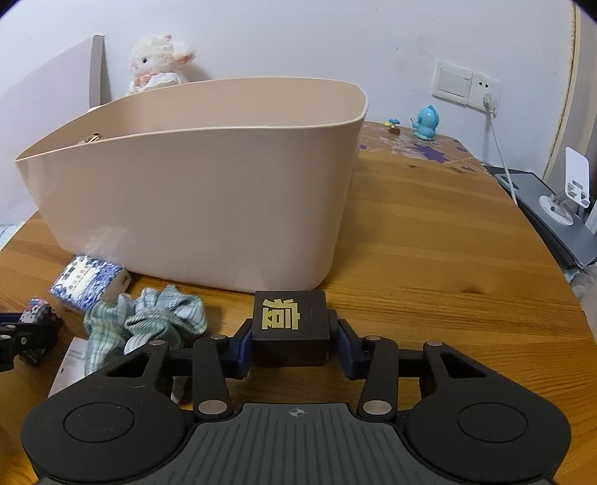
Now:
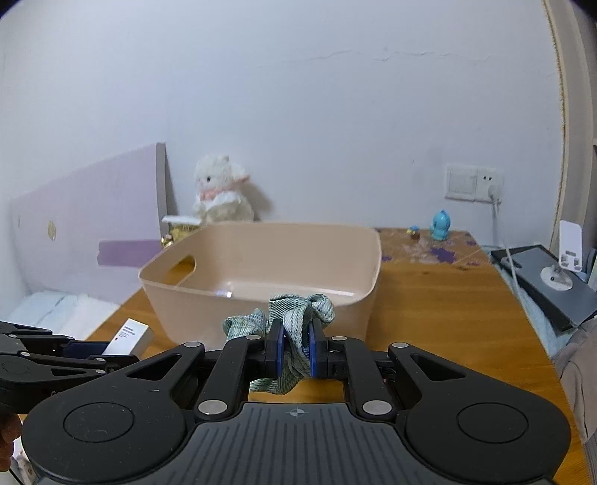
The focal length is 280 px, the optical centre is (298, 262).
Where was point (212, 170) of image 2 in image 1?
[150, 50]
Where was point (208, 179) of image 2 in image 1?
[144, 60]
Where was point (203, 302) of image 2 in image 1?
[67, 168]
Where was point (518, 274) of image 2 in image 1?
[516, 194]
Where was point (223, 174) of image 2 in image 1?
[162, 53]
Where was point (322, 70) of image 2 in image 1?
out of view
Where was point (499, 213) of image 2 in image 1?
[493, 125]
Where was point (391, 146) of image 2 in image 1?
[373, 28]
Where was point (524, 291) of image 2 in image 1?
[522, 215]
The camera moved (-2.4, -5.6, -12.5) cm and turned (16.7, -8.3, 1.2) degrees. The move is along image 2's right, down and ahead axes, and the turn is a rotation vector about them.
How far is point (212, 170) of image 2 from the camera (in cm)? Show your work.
In image 1: (150, 50)
Lens distortion: too large to triangulate
Depth by eye ≈ 63.4 cm
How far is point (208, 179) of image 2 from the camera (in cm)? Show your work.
In image 1: (144, 60)
Lens distortion: too large to triangulate
Depth by eye ≈ 64.0 cm
